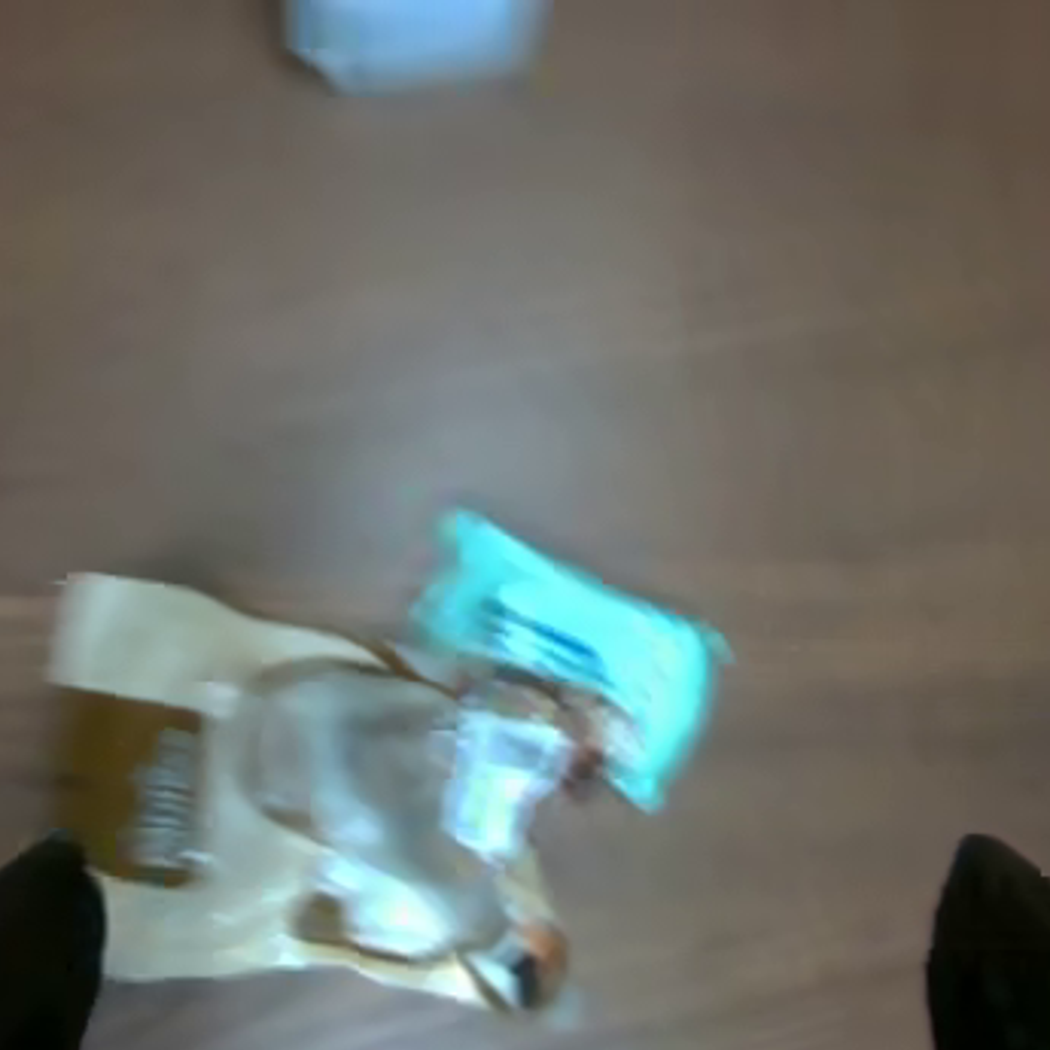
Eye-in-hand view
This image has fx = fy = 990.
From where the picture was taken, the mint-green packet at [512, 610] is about 0.40 m away.
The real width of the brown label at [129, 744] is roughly 0.05 m.
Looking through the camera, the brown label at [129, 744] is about 0.39 m away.
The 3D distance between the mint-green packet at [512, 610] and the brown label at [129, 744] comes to 0.16 m.
